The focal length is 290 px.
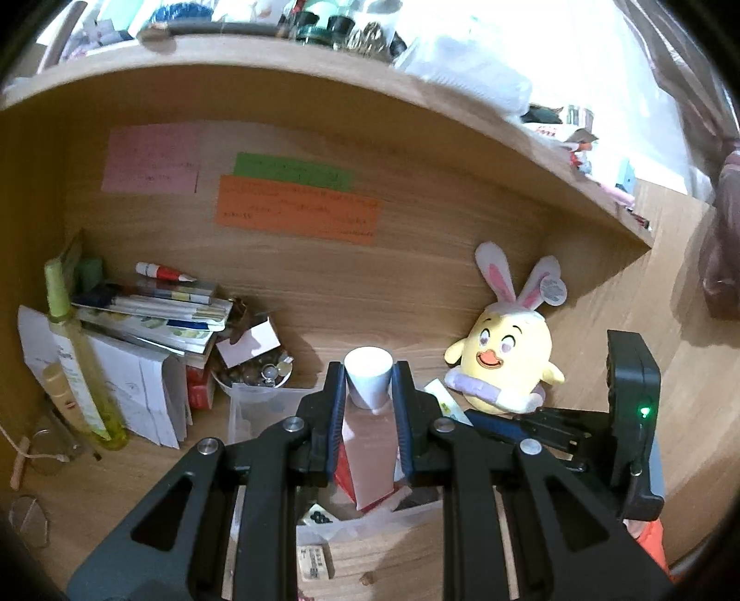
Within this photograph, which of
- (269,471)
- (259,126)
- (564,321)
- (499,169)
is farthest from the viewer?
(564,321)

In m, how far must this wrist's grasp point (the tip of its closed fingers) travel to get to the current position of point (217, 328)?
0.20

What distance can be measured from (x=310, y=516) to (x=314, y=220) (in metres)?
0.33

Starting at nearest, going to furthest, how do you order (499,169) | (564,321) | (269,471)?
1. (269,471)
2. (499,169)
3. (564,321)

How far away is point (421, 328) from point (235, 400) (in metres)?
0.32

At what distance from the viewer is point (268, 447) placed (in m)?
0.07

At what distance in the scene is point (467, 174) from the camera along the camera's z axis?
367mm

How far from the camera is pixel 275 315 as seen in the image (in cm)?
38.3

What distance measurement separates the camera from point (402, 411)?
0.09 meters

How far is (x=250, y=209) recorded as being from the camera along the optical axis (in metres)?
0.31

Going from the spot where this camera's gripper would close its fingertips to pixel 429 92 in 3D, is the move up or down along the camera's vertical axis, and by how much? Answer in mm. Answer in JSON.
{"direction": "up", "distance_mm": 134}

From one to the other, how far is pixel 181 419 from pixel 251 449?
0.888 ft

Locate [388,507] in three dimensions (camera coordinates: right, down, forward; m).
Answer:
(0.019, 0.216, 0.235)

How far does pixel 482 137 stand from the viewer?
137 mm

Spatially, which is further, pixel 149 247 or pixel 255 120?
pixel 149 247

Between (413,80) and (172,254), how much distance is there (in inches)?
13.44

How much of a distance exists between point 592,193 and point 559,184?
3.0 cm

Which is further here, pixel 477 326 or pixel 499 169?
pixel 477 326

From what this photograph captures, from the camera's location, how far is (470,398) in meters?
0.42

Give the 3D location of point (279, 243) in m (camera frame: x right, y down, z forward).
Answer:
(-0.115, -0.070, 0.343)

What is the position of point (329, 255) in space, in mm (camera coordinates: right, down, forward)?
(-53, -56, 370)

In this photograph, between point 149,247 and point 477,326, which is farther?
point 477,326

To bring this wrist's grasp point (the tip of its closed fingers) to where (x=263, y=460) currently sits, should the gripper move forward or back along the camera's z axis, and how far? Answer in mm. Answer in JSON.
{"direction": "back", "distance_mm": 69}

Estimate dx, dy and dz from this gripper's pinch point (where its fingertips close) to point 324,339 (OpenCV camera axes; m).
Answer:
(-0.069, 0.027, 0.293)

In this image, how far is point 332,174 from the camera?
1.057 feet

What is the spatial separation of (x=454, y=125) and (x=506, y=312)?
34.2cm

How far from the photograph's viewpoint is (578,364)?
1.193 feet
